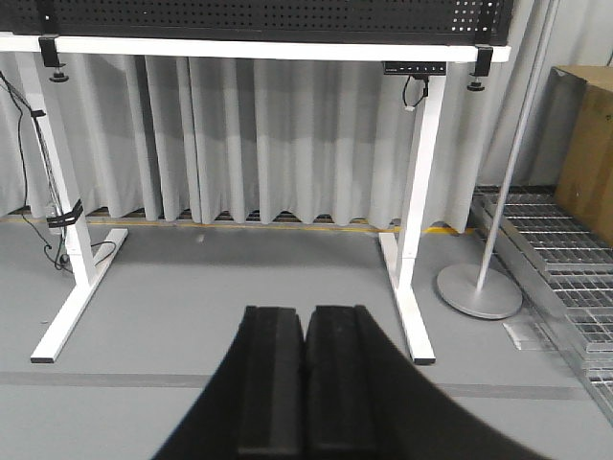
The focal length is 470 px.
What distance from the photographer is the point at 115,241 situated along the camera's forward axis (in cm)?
183.1

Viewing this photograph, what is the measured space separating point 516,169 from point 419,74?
125.9cm

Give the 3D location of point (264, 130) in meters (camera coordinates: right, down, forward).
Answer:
(-0.156, -0.313, 1.782)

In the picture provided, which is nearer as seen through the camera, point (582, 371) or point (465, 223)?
point (582, 371)

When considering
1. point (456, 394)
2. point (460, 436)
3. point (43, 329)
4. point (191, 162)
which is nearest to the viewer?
point (460, 436)

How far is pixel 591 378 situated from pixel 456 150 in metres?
0.912

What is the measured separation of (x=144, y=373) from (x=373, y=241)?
100.8cm

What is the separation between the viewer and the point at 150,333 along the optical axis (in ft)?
4.716

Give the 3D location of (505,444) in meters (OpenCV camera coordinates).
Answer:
(0.029, 0.034, 0.070)

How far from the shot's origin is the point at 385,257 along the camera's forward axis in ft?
5.911

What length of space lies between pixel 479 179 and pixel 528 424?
1.122 m

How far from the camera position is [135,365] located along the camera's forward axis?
133.2 centimetres

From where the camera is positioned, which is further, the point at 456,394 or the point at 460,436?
the point at 456,394

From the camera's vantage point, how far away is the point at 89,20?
955 millimetres

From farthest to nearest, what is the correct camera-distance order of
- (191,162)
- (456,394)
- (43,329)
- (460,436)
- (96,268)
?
(191,162)
(96,268)
(43,329)
(456,394)
(460,436)

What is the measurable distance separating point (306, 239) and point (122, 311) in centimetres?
74.5

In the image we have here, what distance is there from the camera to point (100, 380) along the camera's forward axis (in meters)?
1.282

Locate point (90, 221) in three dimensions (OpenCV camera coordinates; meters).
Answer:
(-0.897, 0.031, 1.990)

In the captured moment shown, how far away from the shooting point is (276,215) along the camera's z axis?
200.0 cm

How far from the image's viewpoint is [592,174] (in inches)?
63.16

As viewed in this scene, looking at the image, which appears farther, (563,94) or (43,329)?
(563,94)

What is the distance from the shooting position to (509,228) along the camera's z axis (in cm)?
169.6

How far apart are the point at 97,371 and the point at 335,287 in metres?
0.780
